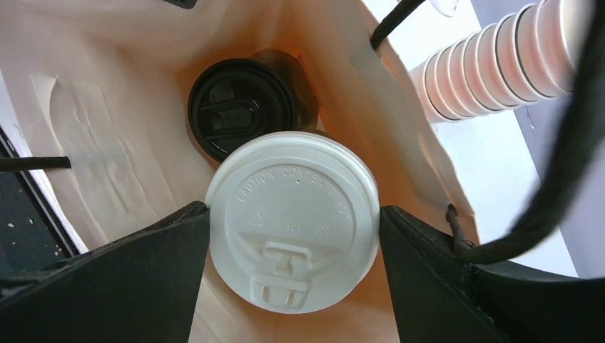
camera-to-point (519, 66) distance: 0.260 m
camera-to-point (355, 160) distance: 0.132 m
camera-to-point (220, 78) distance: 0.218 m
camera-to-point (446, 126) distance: 0.511 m
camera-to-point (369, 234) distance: 0.136 m
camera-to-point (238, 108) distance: 0.225 m
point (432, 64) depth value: 0.342 m
